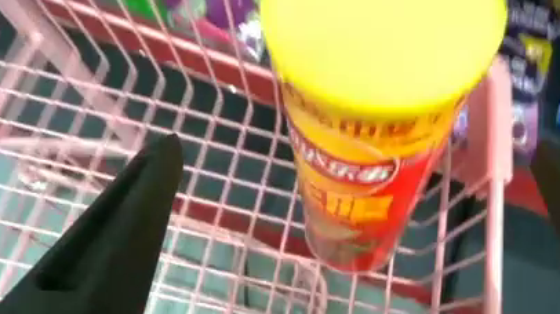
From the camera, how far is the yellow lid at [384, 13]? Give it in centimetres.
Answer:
Around 13.3 cm
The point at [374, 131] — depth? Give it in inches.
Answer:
Around 5.2 in
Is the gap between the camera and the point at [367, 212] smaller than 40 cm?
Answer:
Yes
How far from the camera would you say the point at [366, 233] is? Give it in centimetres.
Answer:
Around 20.9 cm
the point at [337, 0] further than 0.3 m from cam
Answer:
No
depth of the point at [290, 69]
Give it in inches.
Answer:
Around 5.1 in
